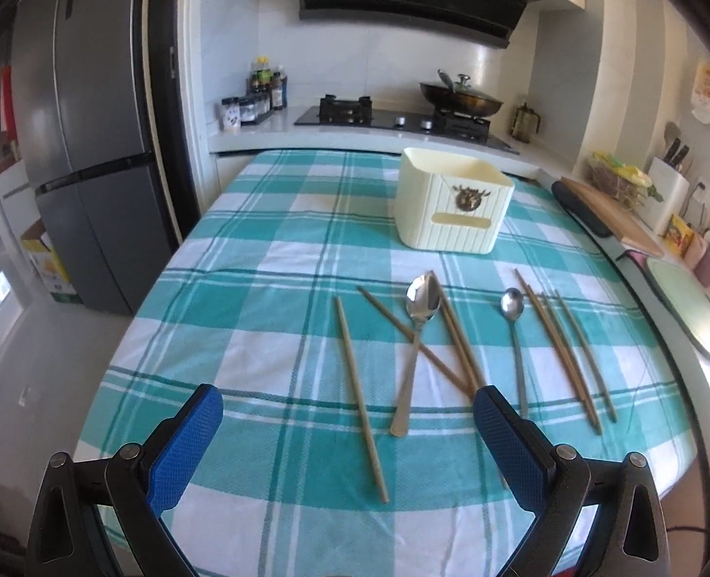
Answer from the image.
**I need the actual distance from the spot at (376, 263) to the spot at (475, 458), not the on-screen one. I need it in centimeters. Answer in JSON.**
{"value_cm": 27.8}

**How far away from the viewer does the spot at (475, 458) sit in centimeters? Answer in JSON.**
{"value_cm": 21.6}

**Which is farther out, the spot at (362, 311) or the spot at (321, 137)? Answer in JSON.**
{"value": "spot at (321, 137)"}

